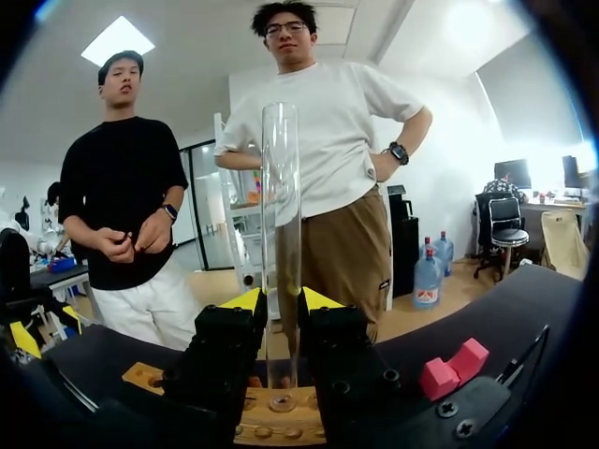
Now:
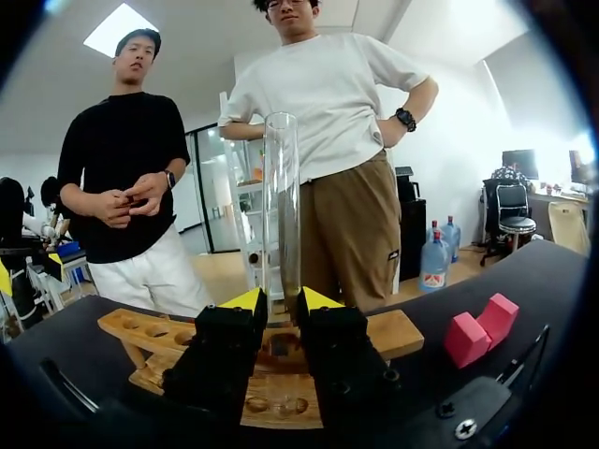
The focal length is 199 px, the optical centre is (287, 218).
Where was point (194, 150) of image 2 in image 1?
[188, 166]
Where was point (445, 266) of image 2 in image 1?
[438, 281]
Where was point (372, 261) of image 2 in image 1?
[363, 291]
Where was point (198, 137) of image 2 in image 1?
[193, 154]
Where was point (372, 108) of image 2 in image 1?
[366, 143]
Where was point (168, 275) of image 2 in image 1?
[170, 302]
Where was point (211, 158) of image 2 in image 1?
[205, 174]
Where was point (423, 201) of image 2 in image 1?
[416, 219]
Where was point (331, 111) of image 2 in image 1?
[327, 149]
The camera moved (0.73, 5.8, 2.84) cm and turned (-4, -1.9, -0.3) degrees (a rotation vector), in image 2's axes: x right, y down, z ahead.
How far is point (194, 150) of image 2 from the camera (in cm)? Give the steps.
Match in image 1: (188, 166)
Lens distortion: too large to triangulate
Estimated depth ≈ 307.8 cm
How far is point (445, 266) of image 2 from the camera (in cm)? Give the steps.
Match in image 1: (438, 281)
Lens distortion: too large to triangulate
Estimated depth ≈ 107.2 cm
